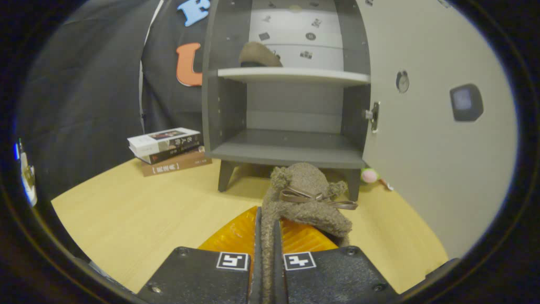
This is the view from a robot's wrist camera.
z offset the grey shoe cabinet at [286, 151] from the point at [339, 236]:
30.9 centimetres
more remote of the fuzzy brown shoe at [259, 54] and the wooden table at [144, 218]:
The fuzzy brown shoe
depth at the point at [380, 67]:
24.5 centimetres
measured distance the wooden table at [144, 218] to the point at [293, 163]:
37.7 centimetres
depth of the point at [354, 91]:
44.2 centimetres
distance from camera to the point at [293, 163]:
36.2 centimetres
closer to camera (the point at [242, 226] vs the point at [231, 150]):
The point at [242, 226]
est. distance the fuzzy brown shoe at [259, 54] to the grey shoe cabinet at [286, 151]:
30.2 centimetres
